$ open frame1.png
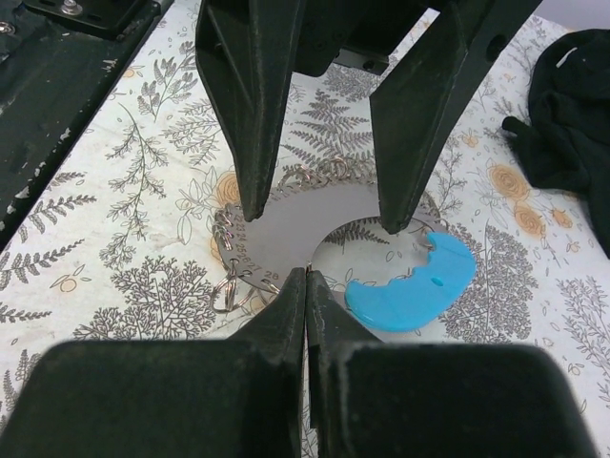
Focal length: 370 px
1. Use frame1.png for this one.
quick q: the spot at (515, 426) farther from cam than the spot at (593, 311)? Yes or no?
no
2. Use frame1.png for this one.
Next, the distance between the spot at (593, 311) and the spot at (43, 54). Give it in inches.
~17.7 inches
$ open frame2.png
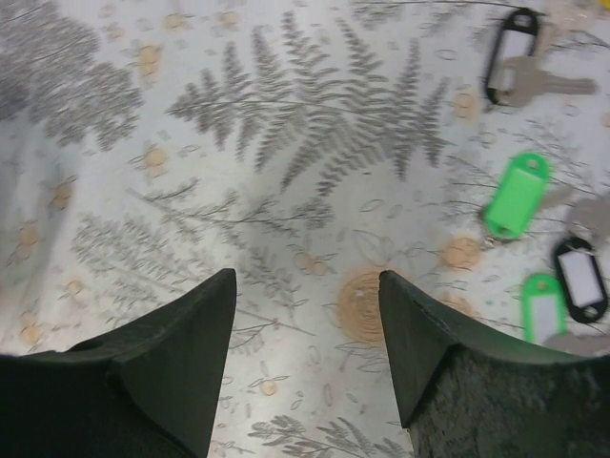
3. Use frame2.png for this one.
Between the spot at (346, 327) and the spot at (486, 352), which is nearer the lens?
the spot at (486, 352)
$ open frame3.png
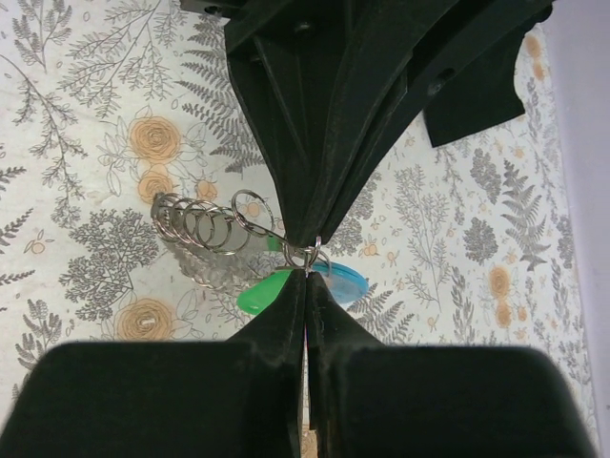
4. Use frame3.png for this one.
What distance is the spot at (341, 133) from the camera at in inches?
~4.4 inches
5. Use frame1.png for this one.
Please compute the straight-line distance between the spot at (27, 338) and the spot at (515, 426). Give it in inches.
~8.4 inches
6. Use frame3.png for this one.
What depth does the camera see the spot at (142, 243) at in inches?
~11.2 inches
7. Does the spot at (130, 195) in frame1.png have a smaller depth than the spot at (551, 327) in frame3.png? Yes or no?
yes
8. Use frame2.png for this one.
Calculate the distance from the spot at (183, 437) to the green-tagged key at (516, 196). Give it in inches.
~7.5 inches
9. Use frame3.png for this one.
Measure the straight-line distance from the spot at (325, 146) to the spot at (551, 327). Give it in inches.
~20.9 inches
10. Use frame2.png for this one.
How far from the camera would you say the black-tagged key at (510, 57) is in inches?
~7.6 inches
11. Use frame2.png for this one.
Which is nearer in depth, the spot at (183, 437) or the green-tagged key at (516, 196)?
the spot at (183, 437)
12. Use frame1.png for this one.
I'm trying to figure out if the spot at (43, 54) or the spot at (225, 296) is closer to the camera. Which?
the spot at (225, 296)
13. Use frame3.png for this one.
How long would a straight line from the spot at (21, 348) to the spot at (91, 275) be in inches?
~2.4 inches
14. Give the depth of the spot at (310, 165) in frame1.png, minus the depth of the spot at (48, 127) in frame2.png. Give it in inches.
2.3 inches
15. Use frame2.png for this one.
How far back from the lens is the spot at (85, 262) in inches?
~8.7 inches
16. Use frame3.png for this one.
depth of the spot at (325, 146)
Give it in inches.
~4.5 inches
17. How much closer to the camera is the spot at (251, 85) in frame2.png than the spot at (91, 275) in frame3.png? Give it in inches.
2.2 inches
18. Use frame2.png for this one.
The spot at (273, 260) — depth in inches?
~8.4 inches
